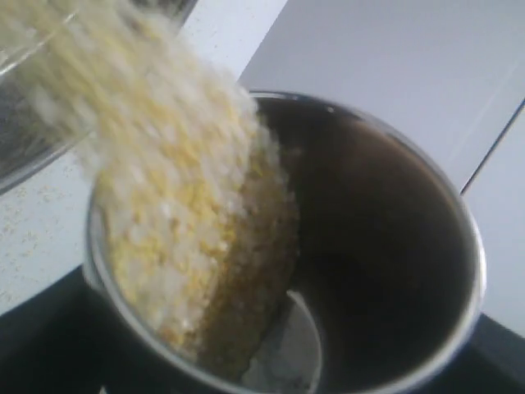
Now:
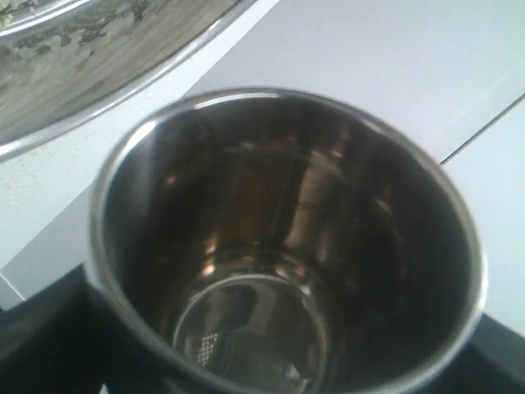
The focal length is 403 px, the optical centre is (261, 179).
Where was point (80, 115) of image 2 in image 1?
[22, 172]
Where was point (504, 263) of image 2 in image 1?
out of view
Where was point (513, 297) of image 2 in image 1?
out of view
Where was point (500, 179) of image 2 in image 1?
out of view
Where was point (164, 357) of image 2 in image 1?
on the gripper
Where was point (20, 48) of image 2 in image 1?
out of view
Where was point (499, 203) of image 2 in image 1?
out of view
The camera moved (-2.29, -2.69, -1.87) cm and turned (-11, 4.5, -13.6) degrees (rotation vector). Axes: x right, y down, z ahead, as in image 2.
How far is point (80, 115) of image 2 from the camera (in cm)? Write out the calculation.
In image 1: (22, 172)
Lens distortion: small
Corrected for the turn = (22, 172) rotated by (11, -4.5, 13.6) degrees = (-14, 26)
Disparity in x = -14 - 80 = -94 px
Pixels from centre = -14 - 261 = -275 px
Depth = (focal length × move right - pixels from centre × move ahead) / disparity = (403 × (-2.29) - (-275) × (-1.87)) / (-94) = (-922.87 - 514.25) / (-94) = -1437.12 / (-94) = 15.3 cm
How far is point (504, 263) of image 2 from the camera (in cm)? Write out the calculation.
In image 1: out of view, so can't triangulate
Estimated depth ≈ 76.4 cm
